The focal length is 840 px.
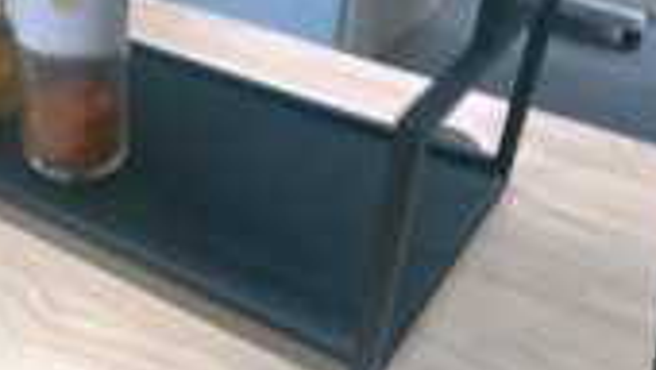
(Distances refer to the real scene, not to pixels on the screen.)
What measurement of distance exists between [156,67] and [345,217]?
0.216 metres

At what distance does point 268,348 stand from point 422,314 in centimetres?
8.0

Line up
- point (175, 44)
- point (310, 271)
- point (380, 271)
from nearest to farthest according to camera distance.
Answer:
point (380, 271) → point (310, 271) → point (175, 44)

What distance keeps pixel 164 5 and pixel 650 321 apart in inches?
19.25

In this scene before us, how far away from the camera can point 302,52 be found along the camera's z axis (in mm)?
686

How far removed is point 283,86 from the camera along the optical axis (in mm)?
631

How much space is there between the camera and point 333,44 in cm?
189.6

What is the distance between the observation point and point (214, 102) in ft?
1.904

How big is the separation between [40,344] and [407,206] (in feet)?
0.624

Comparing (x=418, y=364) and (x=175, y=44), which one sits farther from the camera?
(x=175, y=44)

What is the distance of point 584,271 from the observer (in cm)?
48.1

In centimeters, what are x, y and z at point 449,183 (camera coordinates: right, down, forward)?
(7.1, -0.1, 51.8)

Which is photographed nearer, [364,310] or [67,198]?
[364,310]

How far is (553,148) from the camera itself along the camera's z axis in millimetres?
591

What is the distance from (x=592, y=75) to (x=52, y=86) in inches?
73.53

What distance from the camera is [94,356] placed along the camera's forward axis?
38.5 centimetres

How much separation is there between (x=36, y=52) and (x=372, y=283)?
0.222 metres

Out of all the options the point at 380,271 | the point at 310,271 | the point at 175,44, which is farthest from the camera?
the point at 175,44

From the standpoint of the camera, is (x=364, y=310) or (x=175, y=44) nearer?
(x=364, y=310)

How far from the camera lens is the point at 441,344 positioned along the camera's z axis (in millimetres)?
418

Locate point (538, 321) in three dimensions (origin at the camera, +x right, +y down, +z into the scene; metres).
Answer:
(0.104, 0.069, 0.442)

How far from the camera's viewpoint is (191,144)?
532mm

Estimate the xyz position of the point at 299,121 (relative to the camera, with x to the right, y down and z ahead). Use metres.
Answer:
(-0.021, -0.043, 0.568)
